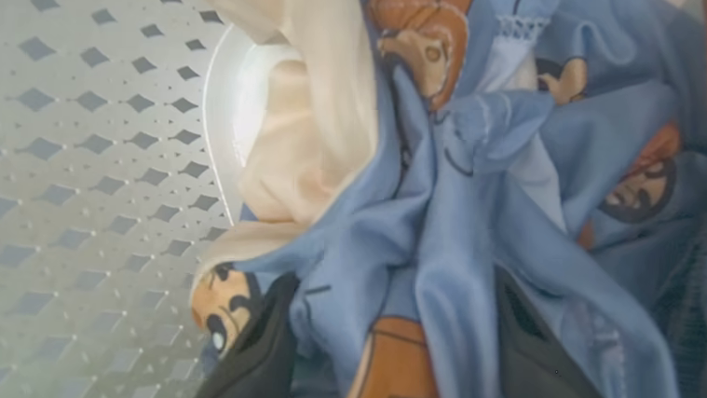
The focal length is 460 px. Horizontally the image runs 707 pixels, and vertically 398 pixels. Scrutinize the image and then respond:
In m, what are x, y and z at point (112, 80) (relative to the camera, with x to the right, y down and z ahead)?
(-0.070, -0.034, 0.140)

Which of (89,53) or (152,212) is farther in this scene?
(152,212)

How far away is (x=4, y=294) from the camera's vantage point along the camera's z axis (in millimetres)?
121

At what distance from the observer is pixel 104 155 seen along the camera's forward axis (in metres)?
0.14

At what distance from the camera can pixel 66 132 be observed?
135 millimetres

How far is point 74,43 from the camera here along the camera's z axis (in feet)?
0.42

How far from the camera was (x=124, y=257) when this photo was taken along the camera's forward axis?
146mm

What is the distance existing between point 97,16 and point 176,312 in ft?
0.30

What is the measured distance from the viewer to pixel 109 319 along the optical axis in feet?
0.46

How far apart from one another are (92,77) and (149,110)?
0.02 m

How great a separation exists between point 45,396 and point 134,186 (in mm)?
65

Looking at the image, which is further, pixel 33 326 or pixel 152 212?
pixel 152 212

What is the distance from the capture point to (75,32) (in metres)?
0.13

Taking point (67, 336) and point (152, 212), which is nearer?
point (67, 336)

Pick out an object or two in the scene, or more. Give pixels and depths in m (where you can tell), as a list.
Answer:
- clothes [533,152]
- basket [21,152]: 0.127 m

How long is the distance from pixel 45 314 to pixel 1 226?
0.03 metres

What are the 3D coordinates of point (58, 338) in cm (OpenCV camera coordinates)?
(-8.1, 3.9, 12.8)

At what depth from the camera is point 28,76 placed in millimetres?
124
